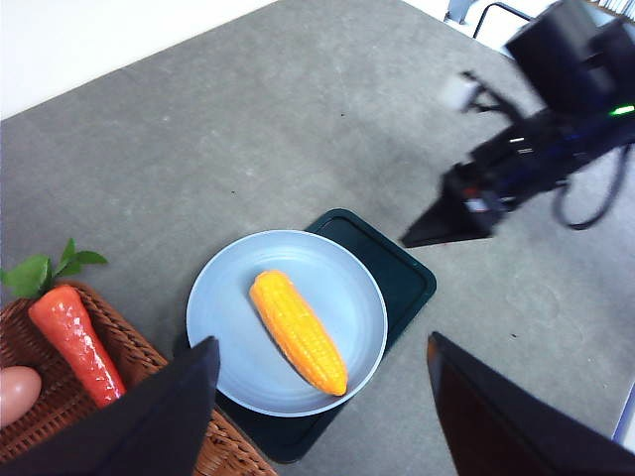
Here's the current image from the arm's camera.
For the spot at pixel column 537, row 52 versus the spot at pixel column 288, row 191, the deeper object is the spot at pixel column 288, row 191.
The depth of the spot at pixel column 127, row 121 is 62.8 centimetres.
The spot at pixel column 188, row 154 lies at roughly 60.8 centimetres from the camera.
The distance between the lens and the spot at pixel column 63, row 300 is 37.7 centimetres.
